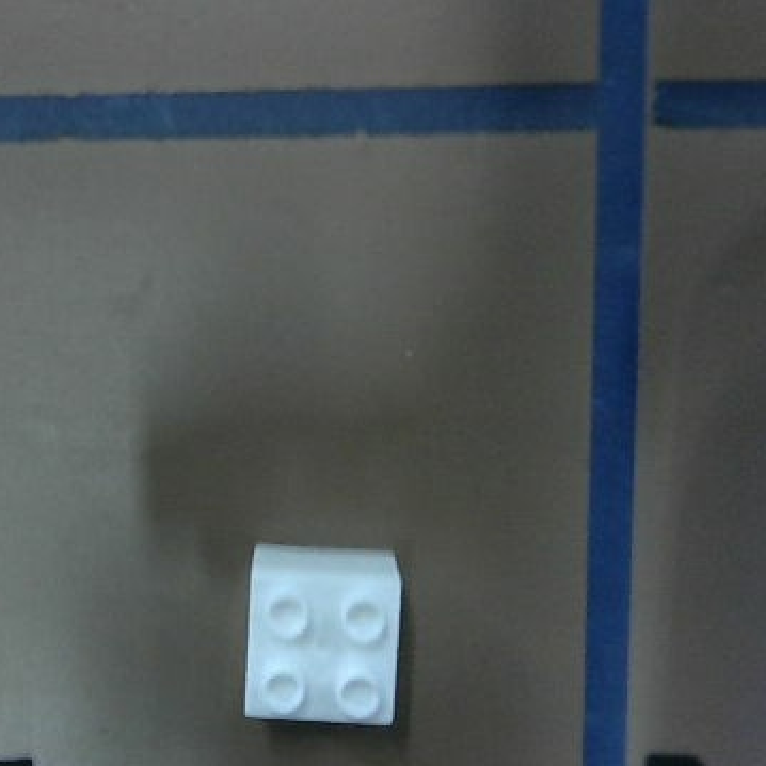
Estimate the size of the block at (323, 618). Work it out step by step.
True size ≈ 3.7 cm
Edges: (318, 722), (327, 549)
Size in the image = √((327 − 318)² + (722 − 549)²) = 173 px
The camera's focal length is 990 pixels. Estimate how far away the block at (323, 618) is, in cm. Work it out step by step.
Depth = focal length × true size ÷ size in the image = 990 × 3.7 ÷ 173 = 21.2 cm
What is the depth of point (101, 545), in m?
0.228
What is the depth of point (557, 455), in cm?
22.1
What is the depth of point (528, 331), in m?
0.218
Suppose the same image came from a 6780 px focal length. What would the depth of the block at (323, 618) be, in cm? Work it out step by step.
Depth = focal length × true size ÷ size in the image = 6780 × 3.7 ÷ 173 = 145.0 cm
